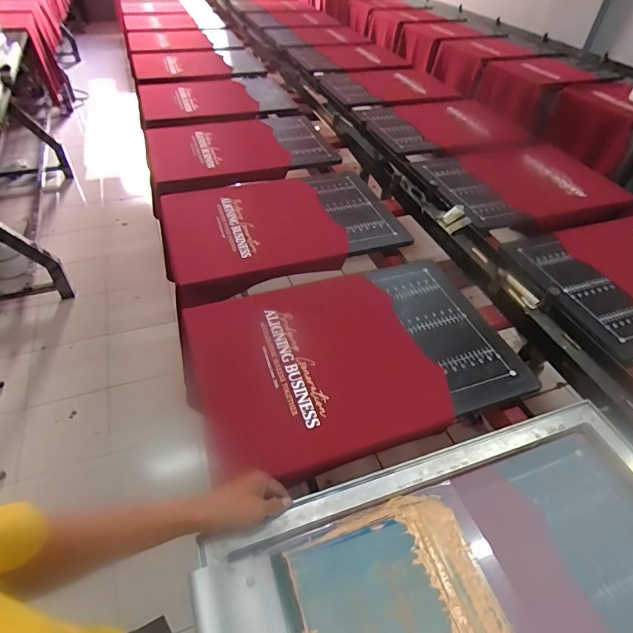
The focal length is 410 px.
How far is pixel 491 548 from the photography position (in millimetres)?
566

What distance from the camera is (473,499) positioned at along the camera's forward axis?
60.8 centimetres

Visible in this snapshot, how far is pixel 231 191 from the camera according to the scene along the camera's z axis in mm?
1171

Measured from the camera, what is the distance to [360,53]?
93.98 inches

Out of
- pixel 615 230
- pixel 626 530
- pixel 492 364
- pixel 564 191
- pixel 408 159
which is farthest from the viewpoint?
pixel 408 159

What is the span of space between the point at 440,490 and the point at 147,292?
168.6 cm

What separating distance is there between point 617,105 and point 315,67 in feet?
4.547

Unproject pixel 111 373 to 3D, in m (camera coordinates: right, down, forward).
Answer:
(-0.817, 0.228, 1.641)

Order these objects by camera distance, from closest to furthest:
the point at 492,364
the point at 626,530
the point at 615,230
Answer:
the point at 626,530 < the point at 492,364 < the point at 615,230

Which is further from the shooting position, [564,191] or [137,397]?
[137,397]

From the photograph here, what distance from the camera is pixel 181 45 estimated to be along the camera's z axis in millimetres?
2161

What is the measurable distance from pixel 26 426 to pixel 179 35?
2.003 meters

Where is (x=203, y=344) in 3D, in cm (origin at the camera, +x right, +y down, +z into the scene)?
(-22.1, 5.6, 81.1)

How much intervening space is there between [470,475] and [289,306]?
45.7 centimetres

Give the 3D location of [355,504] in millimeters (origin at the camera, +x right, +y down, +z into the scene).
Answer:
(55, 262, 576)

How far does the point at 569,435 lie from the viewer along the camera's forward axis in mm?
682

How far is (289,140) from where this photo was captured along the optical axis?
5.036 feet

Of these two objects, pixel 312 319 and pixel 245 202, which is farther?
pixel 245 202

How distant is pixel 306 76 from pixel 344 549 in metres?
1.792

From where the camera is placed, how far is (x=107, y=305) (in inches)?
72.82

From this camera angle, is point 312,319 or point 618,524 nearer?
point 618,524

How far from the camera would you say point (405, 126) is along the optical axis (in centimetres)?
164.2

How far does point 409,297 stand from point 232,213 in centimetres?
52.1
